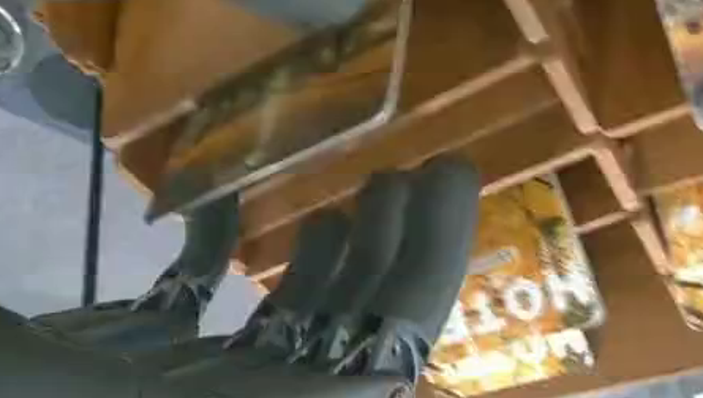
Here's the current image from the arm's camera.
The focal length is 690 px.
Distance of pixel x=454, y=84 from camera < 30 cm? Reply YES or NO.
YES

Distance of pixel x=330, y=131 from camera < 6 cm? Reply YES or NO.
NO

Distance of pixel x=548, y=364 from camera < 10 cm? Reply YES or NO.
NO

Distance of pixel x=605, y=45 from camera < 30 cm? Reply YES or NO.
YES

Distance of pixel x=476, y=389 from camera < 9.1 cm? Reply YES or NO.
NO

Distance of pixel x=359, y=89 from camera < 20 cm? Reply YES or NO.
YES

